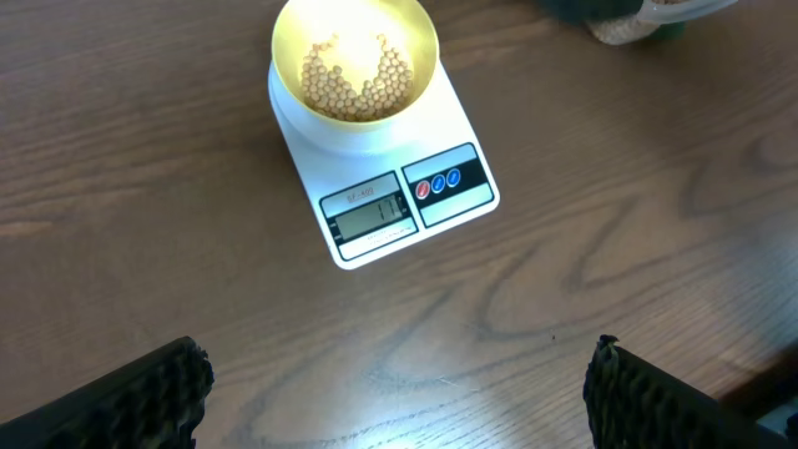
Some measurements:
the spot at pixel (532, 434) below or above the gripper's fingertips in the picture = below
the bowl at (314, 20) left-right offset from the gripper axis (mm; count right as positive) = -68
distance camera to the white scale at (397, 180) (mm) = 338
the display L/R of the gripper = left
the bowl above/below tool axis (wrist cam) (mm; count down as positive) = -77
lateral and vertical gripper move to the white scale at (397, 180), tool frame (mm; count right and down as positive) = (-4, 43)
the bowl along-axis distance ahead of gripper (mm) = 281
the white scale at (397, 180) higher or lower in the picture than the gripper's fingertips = higher
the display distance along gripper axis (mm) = 226
